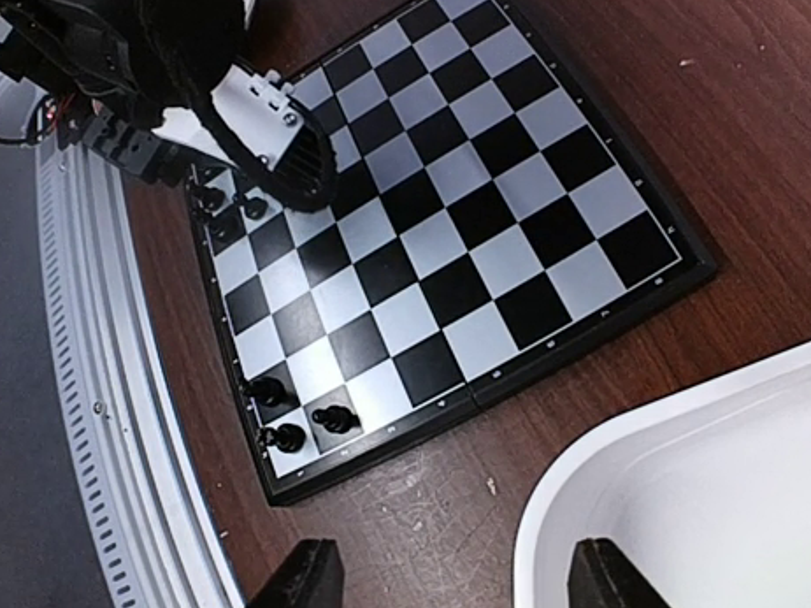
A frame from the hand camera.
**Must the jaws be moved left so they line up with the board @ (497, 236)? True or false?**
false

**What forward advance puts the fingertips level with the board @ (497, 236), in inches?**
Roughly 9.4 in ahead of the tips.

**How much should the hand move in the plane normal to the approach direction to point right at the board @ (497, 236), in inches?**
The gripper should go 1.0 in right and 1.3 in down.

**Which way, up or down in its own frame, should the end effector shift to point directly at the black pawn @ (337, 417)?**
Move the gripper down.

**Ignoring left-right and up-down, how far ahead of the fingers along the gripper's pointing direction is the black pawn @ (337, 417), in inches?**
7.6 in more.

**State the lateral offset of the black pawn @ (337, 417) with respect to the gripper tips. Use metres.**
For the black pawn @ (337, 417): 0.063 m left.

